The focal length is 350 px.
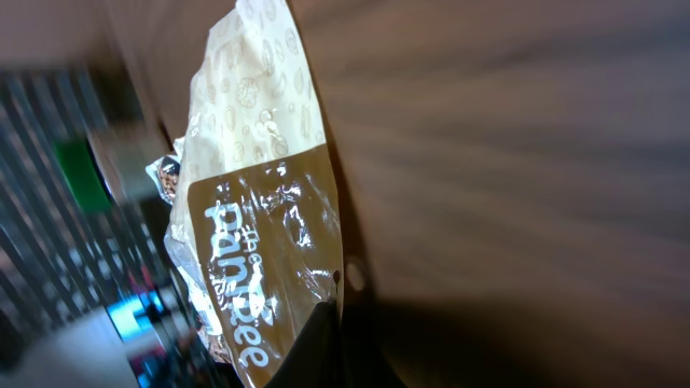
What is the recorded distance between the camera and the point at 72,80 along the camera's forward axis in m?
0.452

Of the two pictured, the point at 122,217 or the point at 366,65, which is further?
the point at 122,217

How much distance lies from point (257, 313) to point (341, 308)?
0.107 feet

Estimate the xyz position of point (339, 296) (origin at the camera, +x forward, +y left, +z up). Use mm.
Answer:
(89, 1, -27)

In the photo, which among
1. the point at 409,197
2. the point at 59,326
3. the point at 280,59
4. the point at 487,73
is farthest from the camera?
the point at 59,326

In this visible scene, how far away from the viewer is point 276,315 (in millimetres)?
103

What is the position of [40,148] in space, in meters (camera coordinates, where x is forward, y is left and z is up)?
(0.435, 0.379, 0.056)

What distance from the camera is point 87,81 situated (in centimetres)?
46.2

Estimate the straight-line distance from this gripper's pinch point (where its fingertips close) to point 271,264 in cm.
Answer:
2.5

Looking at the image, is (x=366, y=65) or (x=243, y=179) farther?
(x=243, y=179)

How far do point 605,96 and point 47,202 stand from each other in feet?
1.948

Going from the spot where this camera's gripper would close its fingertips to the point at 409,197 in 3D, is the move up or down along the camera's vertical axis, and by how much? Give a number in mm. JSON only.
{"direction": "up", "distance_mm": 34}

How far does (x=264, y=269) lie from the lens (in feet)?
0.335

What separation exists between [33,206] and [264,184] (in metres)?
0.519

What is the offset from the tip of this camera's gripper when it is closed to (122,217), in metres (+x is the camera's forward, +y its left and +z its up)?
(0.431, 0.332, -0.003)

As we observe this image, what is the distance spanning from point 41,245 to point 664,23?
2.049ft

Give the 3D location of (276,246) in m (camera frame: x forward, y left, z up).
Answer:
(0.098, 0.018, -0.015)

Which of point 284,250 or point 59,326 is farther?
point 59,326

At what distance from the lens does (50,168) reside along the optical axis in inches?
17.63

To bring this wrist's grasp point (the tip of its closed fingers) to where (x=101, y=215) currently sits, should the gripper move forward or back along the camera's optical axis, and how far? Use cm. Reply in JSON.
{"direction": "forward", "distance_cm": 41.1}

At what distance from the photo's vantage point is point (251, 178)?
0.099 metres

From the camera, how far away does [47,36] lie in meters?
0.621

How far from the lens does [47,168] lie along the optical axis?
0.446 m

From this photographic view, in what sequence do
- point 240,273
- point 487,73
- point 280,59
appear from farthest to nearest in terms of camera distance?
1. point 240,273
2. point 280,59
3. point 487,73

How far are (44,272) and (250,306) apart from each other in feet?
1.785

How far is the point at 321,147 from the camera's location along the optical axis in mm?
81
